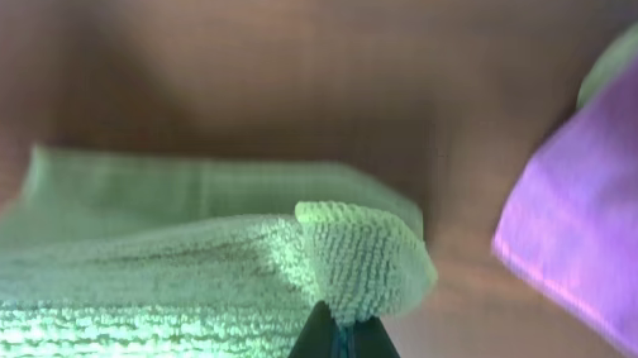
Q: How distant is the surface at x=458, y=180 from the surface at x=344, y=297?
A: Just about 22.1 centimeters.
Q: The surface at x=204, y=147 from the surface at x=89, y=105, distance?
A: The distance is about 10.6 centimeters.
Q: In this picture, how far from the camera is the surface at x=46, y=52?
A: About 35.0 centimeters.
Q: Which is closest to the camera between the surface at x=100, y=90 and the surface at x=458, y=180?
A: Should be the surface at x=458, y=180.
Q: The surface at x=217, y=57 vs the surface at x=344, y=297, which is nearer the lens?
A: The surface at x=344, y=297 is in front.
